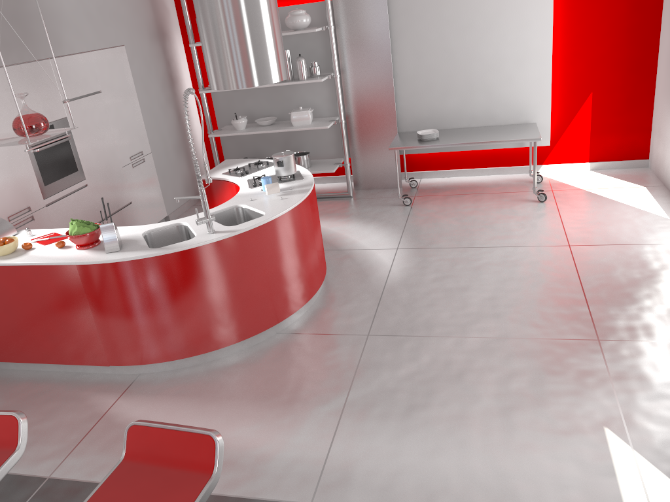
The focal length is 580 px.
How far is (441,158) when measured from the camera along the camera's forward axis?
23.6 ft

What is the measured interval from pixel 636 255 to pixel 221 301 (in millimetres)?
3318

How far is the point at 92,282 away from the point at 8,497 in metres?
1.29

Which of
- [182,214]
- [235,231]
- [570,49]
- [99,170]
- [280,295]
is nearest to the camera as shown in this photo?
[235,231]

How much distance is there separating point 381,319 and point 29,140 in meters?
2.59

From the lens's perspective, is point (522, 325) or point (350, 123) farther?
point (350, 123)

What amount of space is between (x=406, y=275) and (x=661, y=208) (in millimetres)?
2661

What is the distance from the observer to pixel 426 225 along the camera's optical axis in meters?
5.87

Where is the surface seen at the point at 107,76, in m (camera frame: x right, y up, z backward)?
(-2.31, 1.78, -5.89)

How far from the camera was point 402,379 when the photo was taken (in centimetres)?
358

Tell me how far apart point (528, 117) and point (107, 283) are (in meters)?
4.87

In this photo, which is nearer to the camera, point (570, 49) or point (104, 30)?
point (104, 30)

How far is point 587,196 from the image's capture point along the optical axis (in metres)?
6.06

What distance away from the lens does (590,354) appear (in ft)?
11.7

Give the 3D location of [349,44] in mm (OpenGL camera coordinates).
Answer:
(159, 2326, -6538)

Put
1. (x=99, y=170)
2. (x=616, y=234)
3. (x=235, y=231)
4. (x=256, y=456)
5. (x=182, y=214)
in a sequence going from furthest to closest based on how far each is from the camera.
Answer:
1. (x=182, y=214)
2. (x=99, y=170)
3. (x=616, y=234)
4. (x=235, y=231)
5. (x=256, y=456)

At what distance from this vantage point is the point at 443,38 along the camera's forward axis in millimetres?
6346

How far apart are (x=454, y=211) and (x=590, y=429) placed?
342 cm

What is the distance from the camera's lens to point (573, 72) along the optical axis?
6461mm

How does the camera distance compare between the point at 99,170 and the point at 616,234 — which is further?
the point at 99,170

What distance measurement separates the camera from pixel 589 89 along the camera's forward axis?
6494 mm

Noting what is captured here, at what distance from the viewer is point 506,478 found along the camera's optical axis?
9.08 feet

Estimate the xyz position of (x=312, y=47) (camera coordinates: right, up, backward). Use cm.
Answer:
(-26, 236, -671)
